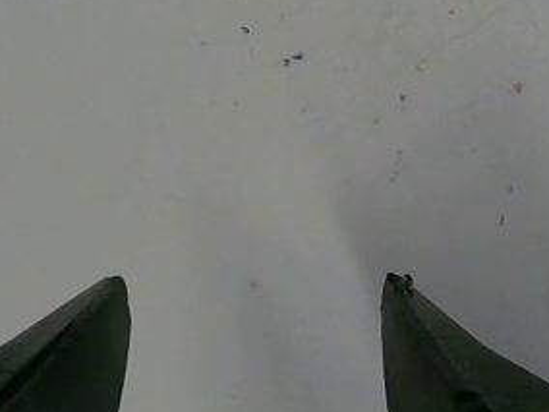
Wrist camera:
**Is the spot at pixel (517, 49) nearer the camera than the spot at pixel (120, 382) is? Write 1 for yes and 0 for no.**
0

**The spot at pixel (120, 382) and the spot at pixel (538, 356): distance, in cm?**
Around 14.8 centimetres

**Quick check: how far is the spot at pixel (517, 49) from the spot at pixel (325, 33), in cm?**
Around 5.3 centimetres

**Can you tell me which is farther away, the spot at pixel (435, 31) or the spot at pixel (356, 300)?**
The spot at pixel (356, 300)

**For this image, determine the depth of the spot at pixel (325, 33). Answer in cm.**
Around 21.5 centimetres

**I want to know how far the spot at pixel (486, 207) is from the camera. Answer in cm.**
Around 22.4 centimetres

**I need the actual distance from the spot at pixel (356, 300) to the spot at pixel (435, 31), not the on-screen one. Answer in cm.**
Around 8.7 centimetres

